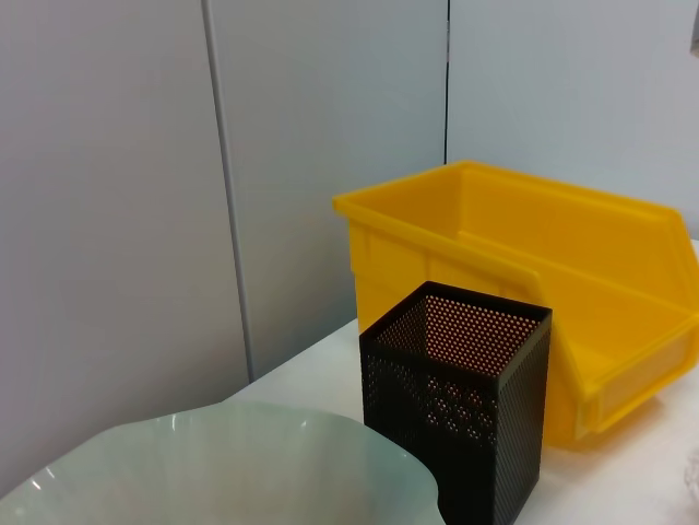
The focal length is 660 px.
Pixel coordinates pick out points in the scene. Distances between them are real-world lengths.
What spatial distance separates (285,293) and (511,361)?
0.931 feet

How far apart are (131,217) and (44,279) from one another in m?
0.064

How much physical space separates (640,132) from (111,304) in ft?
1.804

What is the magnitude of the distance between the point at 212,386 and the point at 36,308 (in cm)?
16.1

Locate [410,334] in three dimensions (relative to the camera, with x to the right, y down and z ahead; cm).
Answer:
(3.8, 3.8, 36.4)

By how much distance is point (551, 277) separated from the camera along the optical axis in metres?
0.498

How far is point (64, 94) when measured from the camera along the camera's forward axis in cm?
35.9

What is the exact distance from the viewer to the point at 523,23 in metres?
0.711

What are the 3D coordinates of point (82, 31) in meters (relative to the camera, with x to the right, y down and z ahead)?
(-0.138, -0.125, 0.360)

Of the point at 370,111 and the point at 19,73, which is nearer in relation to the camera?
the point at 19,73

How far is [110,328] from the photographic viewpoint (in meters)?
0.415

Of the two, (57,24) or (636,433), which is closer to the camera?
(57,24)

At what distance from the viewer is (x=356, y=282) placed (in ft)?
1.645

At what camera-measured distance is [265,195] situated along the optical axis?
1.663ft

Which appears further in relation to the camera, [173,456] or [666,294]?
[666,294]

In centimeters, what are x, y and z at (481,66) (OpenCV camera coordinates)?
(15.7, -22.4, 75.2)

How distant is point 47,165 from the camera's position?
359 millimetres

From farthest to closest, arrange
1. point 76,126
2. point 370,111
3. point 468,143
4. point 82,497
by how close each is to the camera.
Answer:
point 468,143 → point 370,111 → point 76,126 → point 82,497

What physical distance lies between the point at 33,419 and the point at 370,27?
1.391 ft

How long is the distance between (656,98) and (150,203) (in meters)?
0.516

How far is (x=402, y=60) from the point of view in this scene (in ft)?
2.184

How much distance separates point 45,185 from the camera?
0.361 metres

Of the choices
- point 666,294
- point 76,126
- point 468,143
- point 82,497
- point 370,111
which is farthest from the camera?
point 468,143
